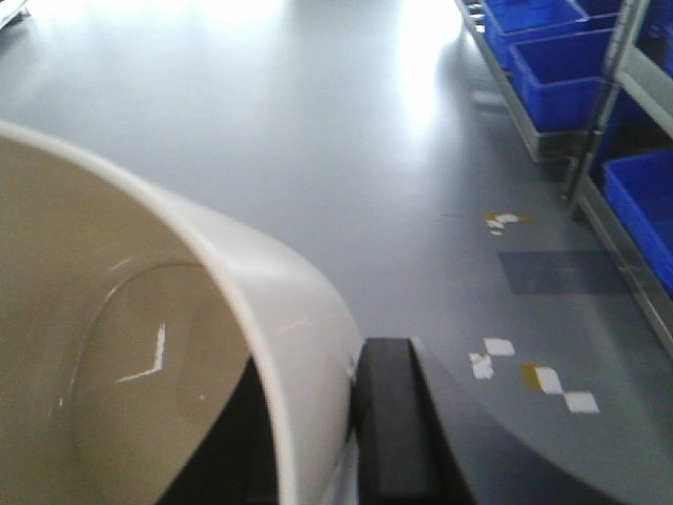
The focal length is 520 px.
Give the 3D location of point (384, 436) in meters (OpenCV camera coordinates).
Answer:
(0.008, 0.035, 0.089)

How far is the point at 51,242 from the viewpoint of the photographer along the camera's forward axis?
155 mm

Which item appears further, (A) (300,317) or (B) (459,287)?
(B) (459,287)

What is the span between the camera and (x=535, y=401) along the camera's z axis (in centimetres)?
121.0

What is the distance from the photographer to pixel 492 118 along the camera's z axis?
214.5cm

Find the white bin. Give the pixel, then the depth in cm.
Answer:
[137, 347], 18.1 cm

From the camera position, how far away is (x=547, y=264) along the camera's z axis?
1.529 metres

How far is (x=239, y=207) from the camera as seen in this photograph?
5.708ft

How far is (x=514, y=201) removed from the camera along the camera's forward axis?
1.744m

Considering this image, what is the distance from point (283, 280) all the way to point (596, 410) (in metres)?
1.302

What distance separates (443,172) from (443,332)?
71.6cm

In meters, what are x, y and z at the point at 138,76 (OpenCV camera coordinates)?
(-0.931, -0.744, 2.460)

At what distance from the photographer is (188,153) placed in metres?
1.982

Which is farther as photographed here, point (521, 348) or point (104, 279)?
point (521, 348)

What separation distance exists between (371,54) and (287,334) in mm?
2701

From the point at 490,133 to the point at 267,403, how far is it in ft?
6.925

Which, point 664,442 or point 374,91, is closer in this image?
point 664,442

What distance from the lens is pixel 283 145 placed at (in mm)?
2009
